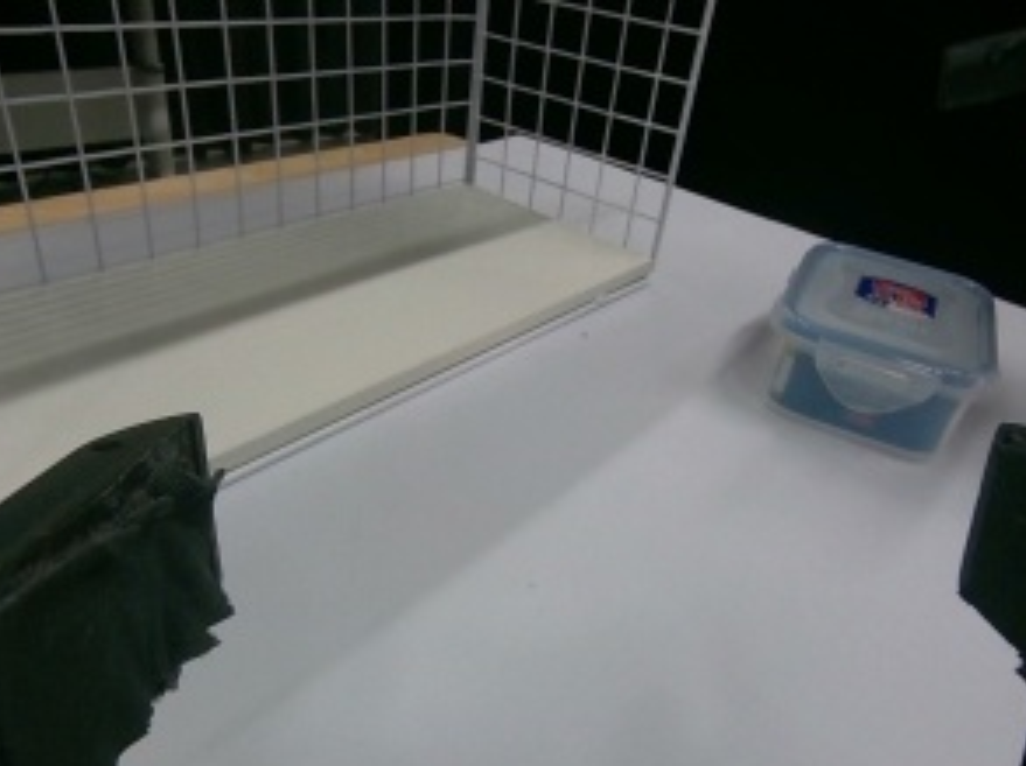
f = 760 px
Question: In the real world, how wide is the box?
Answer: Around 3.5 in.

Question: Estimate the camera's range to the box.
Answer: Around 12.5 in.

